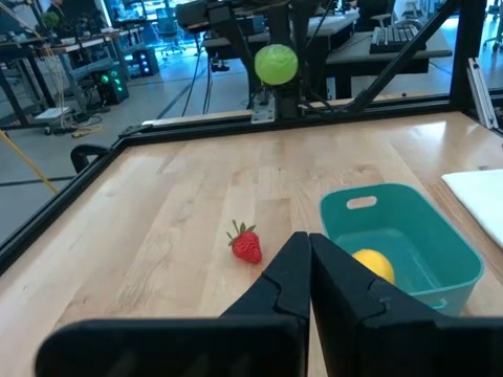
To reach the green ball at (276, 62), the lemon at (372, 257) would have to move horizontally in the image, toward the left.
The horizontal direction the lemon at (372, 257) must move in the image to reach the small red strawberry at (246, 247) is left.
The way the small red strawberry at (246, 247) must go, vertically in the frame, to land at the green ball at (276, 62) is up.
